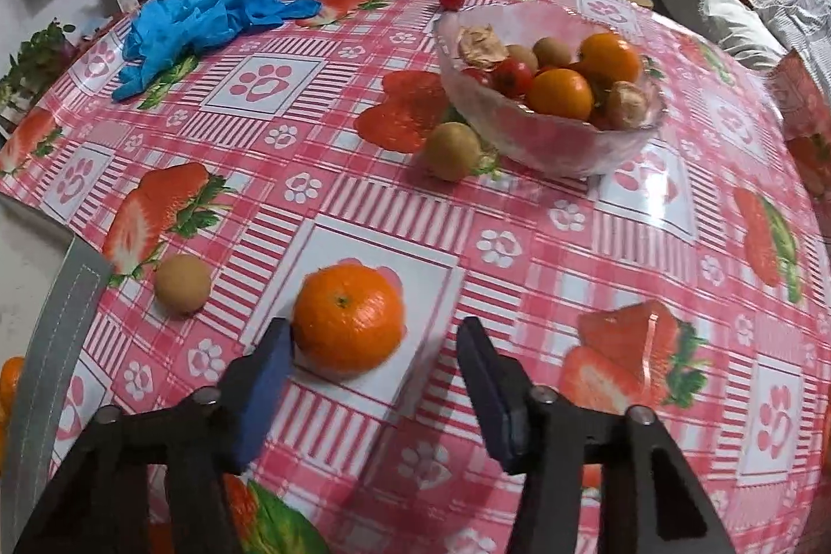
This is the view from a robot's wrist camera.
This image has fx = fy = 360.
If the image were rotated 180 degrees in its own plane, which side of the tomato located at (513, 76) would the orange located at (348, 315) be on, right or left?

right

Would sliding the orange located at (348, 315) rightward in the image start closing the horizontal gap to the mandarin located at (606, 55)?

yes

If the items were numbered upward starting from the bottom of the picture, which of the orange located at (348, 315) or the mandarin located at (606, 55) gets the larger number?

the mandarin

